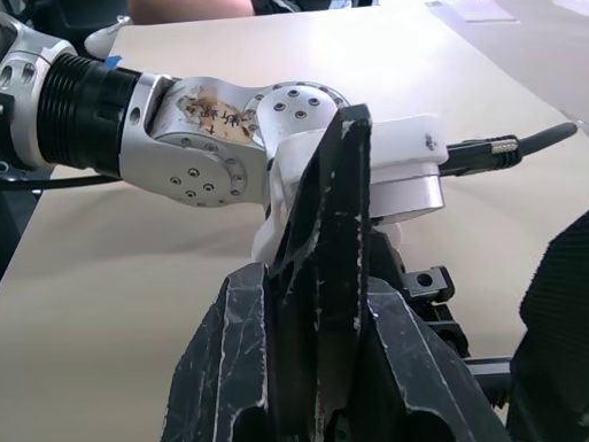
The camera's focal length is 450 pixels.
Give the depth of the point at column 64, row 291 relative to the camera. Answer in a sentence.

The image puts the point at column 64, row 291 at a depth of 24 cm.

Distance of the point at column 415, row 122 from the lens? Answer in a sentence.

The estimated depth of the point at column 415, row 122 from the camera is 13 cm.

Is the point at column 199, row 180 nearer to the camera than the point at column 405, row 341, or the other way round? Answer in a sentence.

The point at column 405, row 341 and the point at column 199, row 180 differ in depth, and the closer of them is the point at column 405, row 341.

Guess how far the point at column 438, row 62 is from the lens. Answer in a sentence.

Along the camera's viewing axis, the point at column 438, row 62 is 46 cm out.

What's the distance to the point at column 376, row 334 from the camera position? Answer in a sentence.

The camera sees the point at column 376, row 334 at a depth of 7 cm.

How much distance separates the camera from the point at column 92, row 257? Answer in a sentence.

The point at column 92, row 257 appears at a camera distance of 26 cm.

For the log: distance between the point at column 415, row 122 and the point at column 199, row 180? Answer in a sentence.

A straight line from the point at column 415, row 122 to the point at column 199, row 180 would be 12 cm long.

